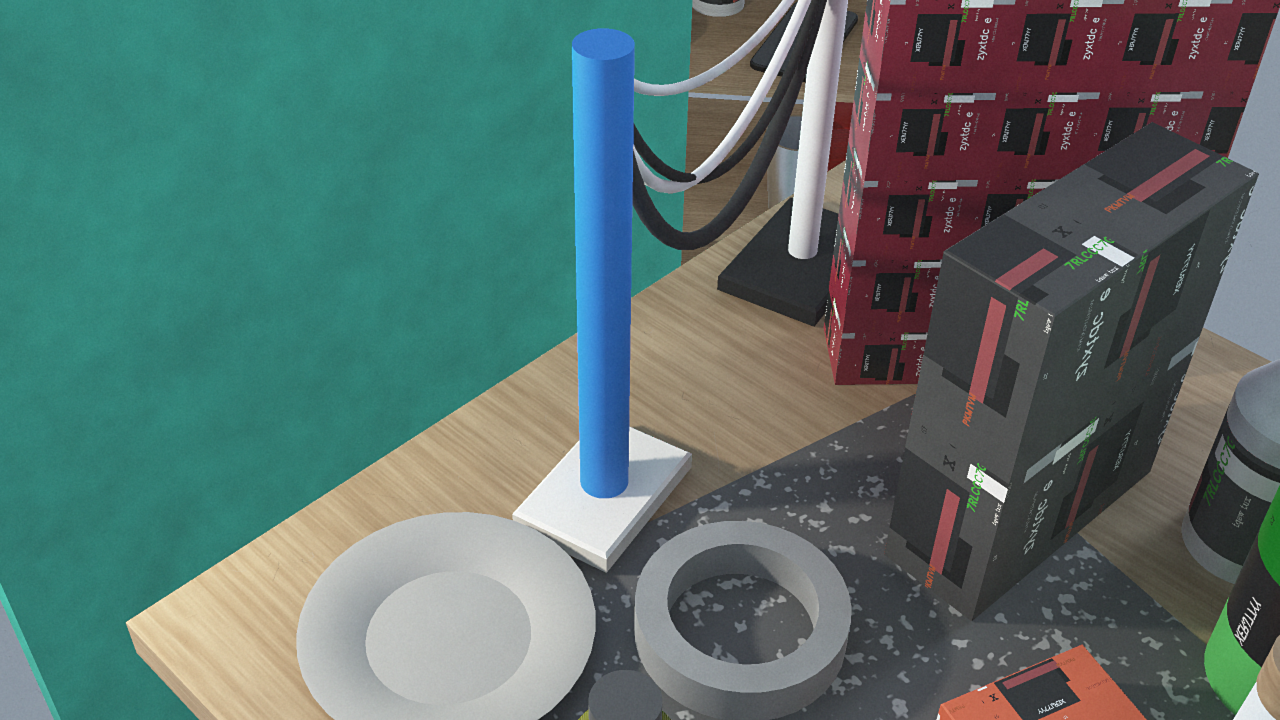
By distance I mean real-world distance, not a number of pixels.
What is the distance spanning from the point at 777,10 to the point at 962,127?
11.6cm

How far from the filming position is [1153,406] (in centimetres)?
75.9

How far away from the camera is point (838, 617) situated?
709 millimetres

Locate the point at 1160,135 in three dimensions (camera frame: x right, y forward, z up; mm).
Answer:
(257, 705, 111)

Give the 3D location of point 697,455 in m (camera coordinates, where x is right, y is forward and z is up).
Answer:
(0.033, 0.826, -0.055)

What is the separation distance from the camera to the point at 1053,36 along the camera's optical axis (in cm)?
71.6

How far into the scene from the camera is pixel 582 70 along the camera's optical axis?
23.83 inches

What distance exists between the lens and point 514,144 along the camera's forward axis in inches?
41.34

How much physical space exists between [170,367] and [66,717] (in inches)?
10.90

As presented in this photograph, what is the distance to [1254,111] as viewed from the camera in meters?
2.63

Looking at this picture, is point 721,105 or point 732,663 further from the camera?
point 721,105

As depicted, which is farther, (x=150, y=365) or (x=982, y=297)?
(x=150, y=365)

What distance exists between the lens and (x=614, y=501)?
2.550ft

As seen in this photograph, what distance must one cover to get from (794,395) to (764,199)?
34.38 inches

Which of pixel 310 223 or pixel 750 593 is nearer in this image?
pixel 750 593

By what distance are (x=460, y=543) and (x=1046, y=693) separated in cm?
30.5

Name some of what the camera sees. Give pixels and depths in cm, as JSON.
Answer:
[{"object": "box", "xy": [1059, 360], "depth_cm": 63.1}, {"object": "plate", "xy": [446, 623], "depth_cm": 72.8}]

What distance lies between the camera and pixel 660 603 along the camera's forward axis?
0.71 metres
